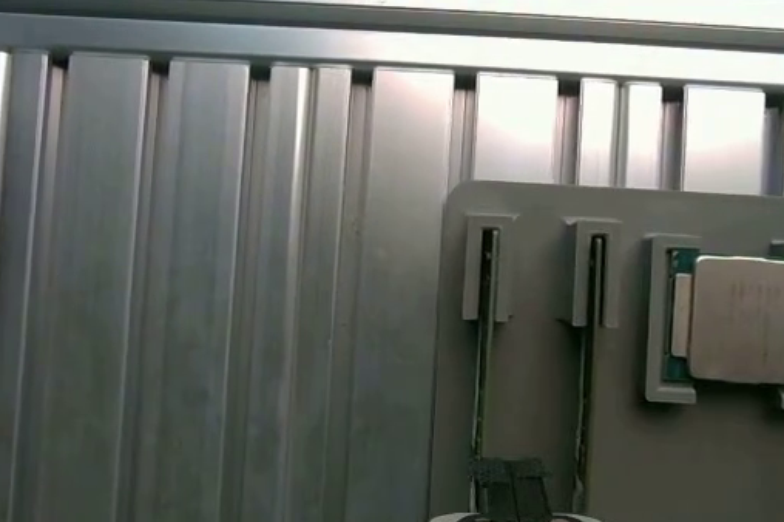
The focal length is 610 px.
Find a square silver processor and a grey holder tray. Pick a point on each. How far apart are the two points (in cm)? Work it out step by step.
Square silver processor: pixel (746, 298), depth ≈ 20.8 cm
Grey holder tray: pixel (763, 468), depth ≈ 21.9 cm
Offset across the image ≈ 6.4 cm
Depth offset = 21.9 - 20.8 = 1.1 cm
Distance = sqrt(offset across the image^2 + depth offset^2) = sqrt(6.4^2 + 1.1^2) = 6.5 cm
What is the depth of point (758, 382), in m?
0.207
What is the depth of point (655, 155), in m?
0.234
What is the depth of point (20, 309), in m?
0.234
